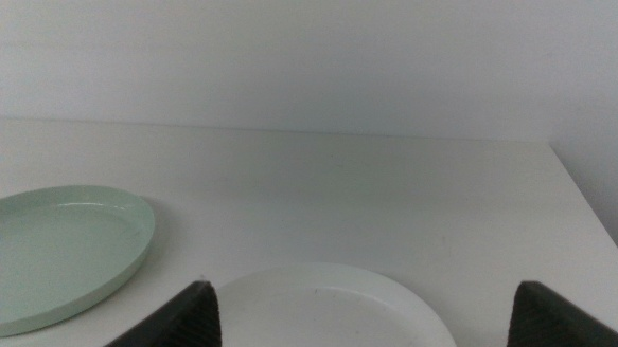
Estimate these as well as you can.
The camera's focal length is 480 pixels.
**Check the distance from my fingertips to the mint green bowl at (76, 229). Give it in centimeters. No need to be exact. Answer in JSON.**
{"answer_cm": 39}

